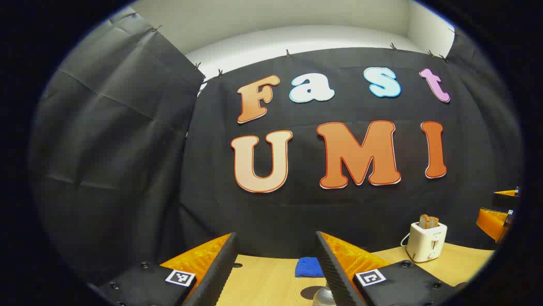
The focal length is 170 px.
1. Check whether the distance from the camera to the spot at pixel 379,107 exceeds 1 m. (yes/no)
No.
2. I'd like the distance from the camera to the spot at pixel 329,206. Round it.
About 0.55 m.
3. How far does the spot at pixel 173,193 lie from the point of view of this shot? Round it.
About 0.68 m.
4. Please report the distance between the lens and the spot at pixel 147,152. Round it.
About 0.60 m.
